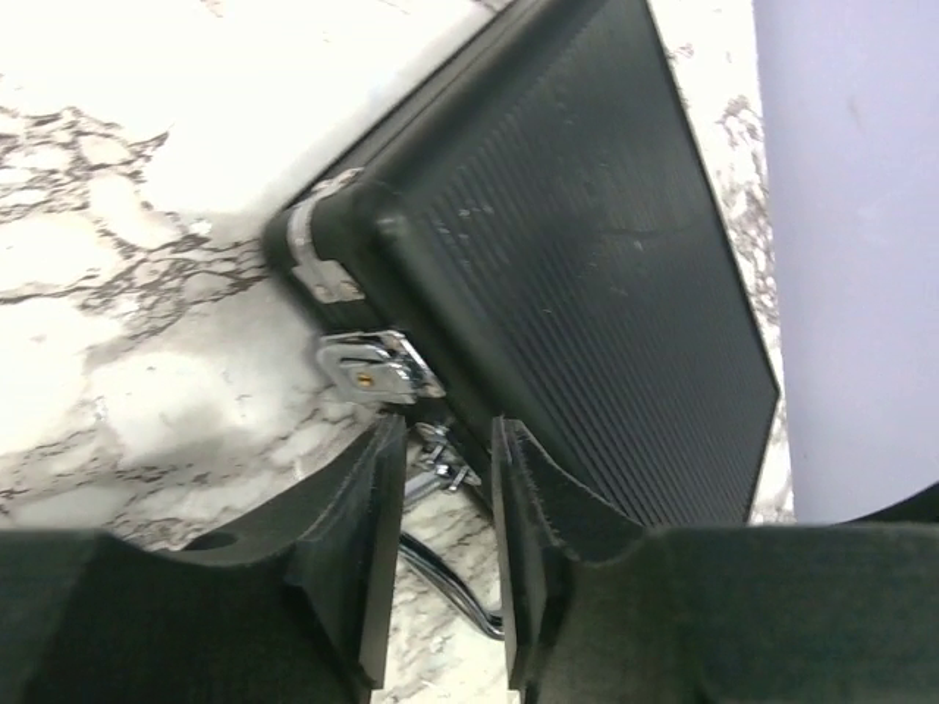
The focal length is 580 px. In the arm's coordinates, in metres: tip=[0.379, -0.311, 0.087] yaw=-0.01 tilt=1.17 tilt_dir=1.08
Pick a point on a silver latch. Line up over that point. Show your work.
Silver latch: pixel (374, 367)
Spot straight below the gripper: (302, 426)
Offset right in the picture ≈ 0.003 m
Offset up in the picture ≈ 0.018 m
Picture right, in the arm's axes = (cos(yaw), sin(yaw)) = (cos(-0.01), sin(-0.01)) = (1.000, -0.010)
Picture up, in the arm's axes = (-sin(yaw), cos(yaw)) = (0.010, 1.000)
Move = offset right × picture right + offset up × picture up = 0.003 × (1.000, -0.010) + 0.018 × (0.010, 1.000) = (0.003, 0.018) m
New position = tip + move = (0.379, -0.311) + (0.003, 0.018) = (0.382, -0.293) m
Length of the move = √(0.003² + 0.018²) = 0.018 m
Lined up before moving (within 0.02 m)? 0.018 < 0.02, so yes
